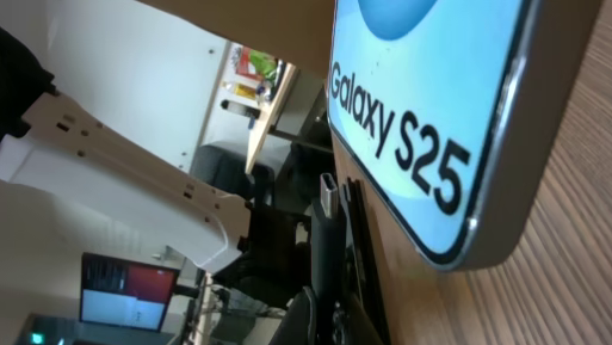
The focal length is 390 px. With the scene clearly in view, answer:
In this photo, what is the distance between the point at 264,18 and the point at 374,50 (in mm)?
754

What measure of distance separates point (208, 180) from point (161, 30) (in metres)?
1.019

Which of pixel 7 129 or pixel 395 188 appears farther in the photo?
pixel 7 129

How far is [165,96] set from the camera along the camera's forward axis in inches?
104.08

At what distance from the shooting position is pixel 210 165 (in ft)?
9.272

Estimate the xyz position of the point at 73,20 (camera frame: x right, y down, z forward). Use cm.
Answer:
(-139.1, -91.0, 237.4)

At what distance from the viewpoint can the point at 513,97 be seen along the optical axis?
0.114 ft

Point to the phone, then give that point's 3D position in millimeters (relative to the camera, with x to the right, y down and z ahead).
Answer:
[427,63], at (16, -14, 49)

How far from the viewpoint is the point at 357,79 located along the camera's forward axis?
0.248ft

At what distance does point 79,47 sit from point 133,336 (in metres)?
1.752

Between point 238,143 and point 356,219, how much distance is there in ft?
8.065

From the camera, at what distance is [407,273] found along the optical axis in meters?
0.370

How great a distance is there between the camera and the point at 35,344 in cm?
350.7

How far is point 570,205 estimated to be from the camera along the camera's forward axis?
22.6 cm

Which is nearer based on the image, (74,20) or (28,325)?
(74,20)

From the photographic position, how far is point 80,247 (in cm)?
320.2

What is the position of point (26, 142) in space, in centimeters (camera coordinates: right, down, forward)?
(-18.9, -2.0, 27.1)

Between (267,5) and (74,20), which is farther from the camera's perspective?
(74,20)
